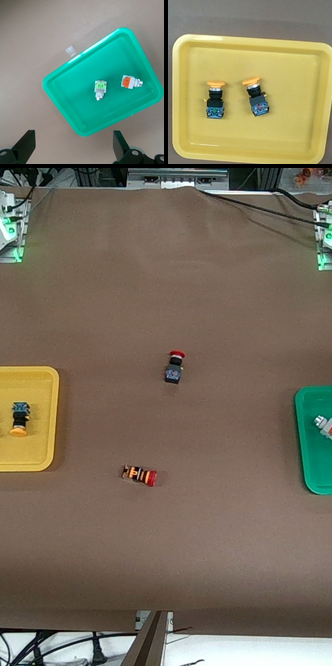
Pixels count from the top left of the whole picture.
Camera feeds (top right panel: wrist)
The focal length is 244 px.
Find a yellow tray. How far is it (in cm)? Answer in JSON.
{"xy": [253, 154], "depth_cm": 54.6}
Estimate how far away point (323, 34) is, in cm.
49.8
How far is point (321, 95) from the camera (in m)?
0.518
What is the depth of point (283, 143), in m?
0.554
